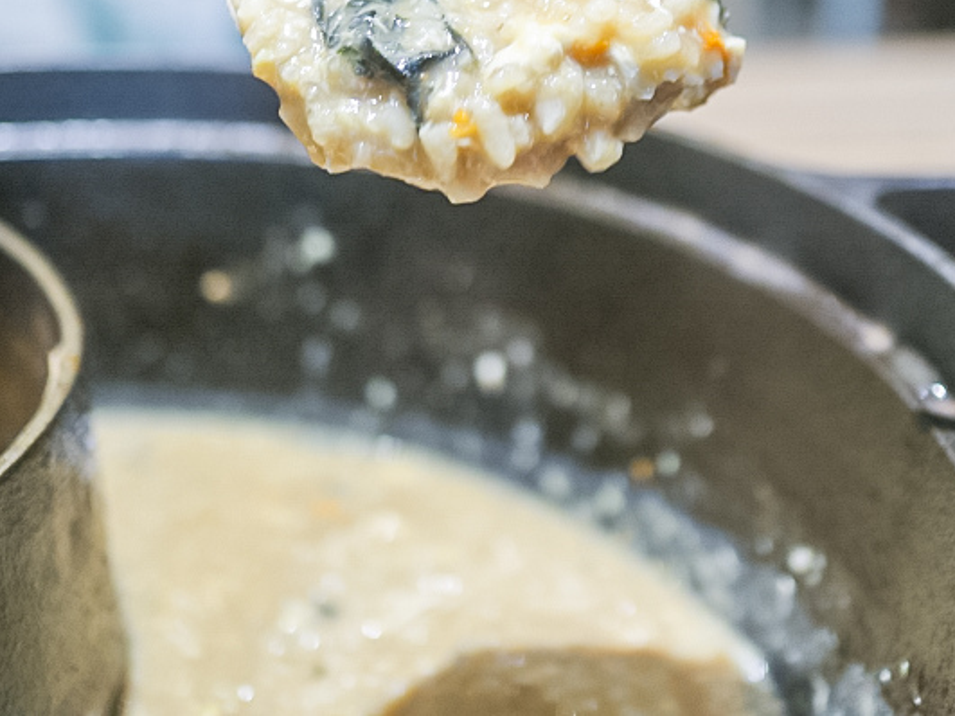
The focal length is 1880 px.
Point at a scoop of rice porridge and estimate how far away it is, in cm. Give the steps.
Location: (482, 26)
Edges: (243, 33), (722, 22)
Size in pixels = sqrt((722 - 243)^2 + (33 - 22)^2) = 479 px
Actual size ≈ 8.4 cm
Distance from the camera = focal length * actual size / size in pixels = 1880 * 8.4 / 479 = 33.0 cm
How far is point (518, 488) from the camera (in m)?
0.42
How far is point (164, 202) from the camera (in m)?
0.43
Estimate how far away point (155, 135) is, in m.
0.43
